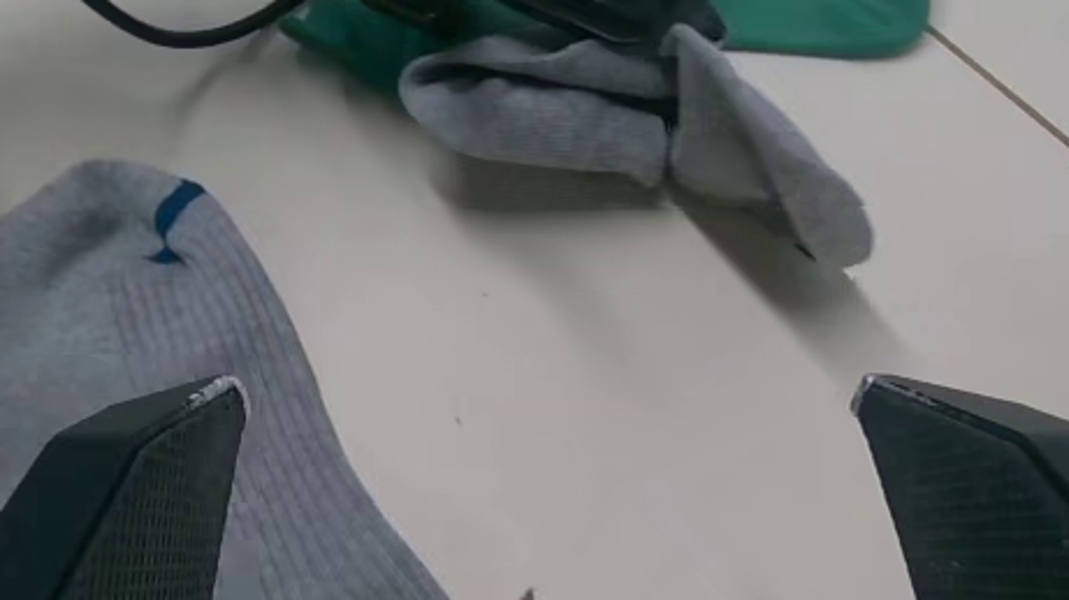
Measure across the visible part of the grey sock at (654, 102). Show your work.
Physical span ≈ 4.1 cm
Edges: (632, 177), (677, 29)
Apparent span = √((677 − 632)² + (177 − 29)²) = 155 px
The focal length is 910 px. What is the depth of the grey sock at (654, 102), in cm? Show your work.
Distance = focal length × physical span ÷ apparent span = 910 × 4.1 ÷ 155 = 24.1 cm
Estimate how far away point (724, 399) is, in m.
0.214
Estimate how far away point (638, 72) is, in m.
0.242
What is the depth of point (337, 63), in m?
0.305
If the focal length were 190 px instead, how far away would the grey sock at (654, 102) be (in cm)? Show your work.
Distance = focal length × physical span ÷ apparent span = 190 × 4.1 ÷ 155 = 5.0 cm
